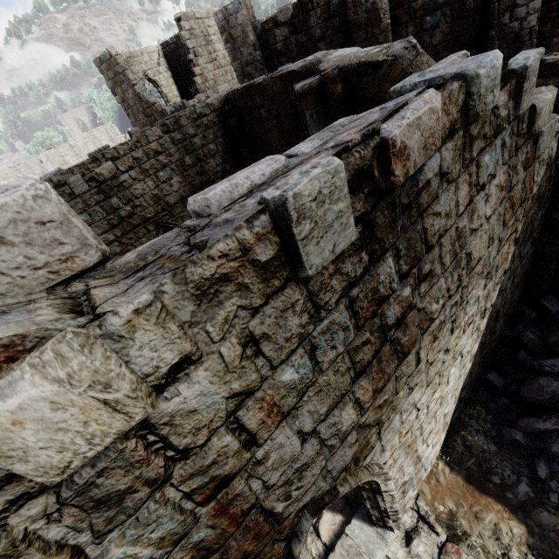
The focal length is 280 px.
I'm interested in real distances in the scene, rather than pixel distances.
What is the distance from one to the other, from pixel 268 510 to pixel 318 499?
0.64 meters

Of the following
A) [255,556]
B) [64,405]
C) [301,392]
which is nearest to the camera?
[64,405]

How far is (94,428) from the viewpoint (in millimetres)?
914

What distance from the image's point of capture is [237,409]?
56.8 inches

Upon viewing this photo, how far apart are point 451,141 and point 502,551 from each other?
631cm

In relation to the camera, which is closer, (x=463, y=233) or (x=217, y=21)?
(x=463, y=233)

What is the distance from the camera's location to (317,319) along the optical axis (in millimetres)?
1680

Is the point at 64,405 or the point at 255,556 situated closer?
the point at 64,405

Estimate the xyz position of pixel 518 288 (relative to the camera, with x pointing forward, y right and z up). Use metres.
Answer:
(5.78, 4.94, -0.19)

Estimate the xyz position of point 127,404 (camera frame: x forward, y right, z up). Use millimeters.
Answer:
(949, -517, -425)

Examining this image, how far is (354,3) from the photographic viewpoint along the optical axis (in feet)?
32.2

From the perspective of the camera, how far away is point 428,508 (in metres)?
5.14

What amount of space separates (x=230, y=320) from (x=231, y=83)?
22.5 metres

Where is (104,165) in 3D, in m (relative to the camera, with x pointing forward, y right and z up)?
(8.54, -5.35, 3.48)

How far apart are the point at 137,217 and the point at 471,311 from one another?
383 inches

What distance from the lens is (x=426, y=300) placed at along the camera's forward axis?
104 inches

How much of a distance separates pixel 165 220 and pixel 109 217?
1.79 metres

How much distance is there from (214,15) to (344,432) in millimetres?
15049

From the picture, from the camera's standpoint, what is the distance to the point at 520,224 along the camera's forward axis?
4137 millimetres

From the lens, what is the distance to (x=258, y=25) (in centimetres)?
1125

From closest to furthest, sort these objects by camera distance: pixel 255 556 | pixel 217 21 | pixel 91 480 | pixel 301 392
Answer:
pixel 91 480 < pixel 301 392 < pixel 255 556 < pixel 217 21

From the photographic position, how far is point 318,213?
131 cm

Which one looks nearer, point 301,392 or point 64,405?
point 64,405
